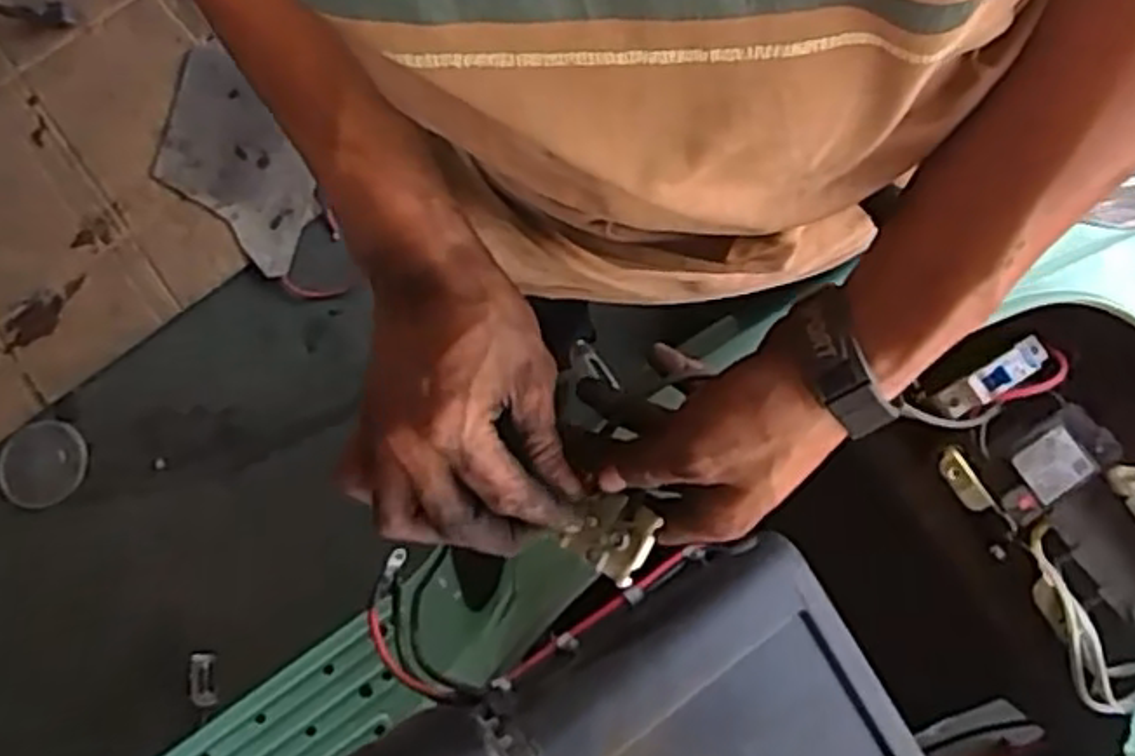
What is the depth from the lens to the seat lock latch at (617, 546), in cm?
44.9
